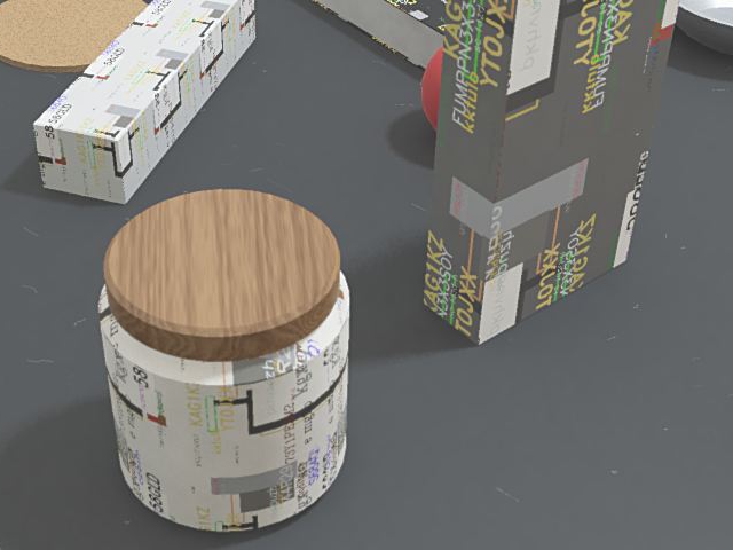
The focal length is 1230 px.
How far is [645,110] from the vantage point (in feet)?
1.732

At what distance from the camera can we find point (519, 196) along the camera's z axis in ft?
1.635

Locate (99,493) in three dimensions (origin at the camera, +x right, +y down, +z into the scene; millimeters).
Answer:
(-101, 83, 469)

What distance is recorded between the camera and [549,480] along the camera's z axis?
0.479 m

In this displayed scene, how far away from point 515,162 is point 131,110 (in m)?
0.217

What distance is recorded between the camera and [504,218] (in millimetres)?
500

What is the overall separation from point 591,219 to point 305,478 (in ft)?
0.610

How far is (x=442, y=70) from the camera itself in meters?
0.482

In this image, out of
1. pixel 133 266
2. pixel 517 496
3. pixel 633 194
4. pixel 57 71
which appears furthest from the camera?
pixel 57 71

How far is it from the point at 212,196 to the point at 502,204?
0.392 feet

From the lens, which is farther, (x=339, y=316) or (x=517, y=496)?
(x=517, y=496)

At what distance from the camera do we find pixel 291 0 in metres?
0.788

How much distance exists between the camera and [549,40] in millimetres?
457

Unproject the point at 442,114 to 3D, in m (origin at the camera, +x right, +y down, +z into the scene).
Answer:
(0.031, -0.065, 0.493)

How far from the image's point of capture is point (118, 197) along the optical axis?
1.999 feet

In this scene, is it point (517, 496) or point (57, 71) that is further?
point (57, 71)
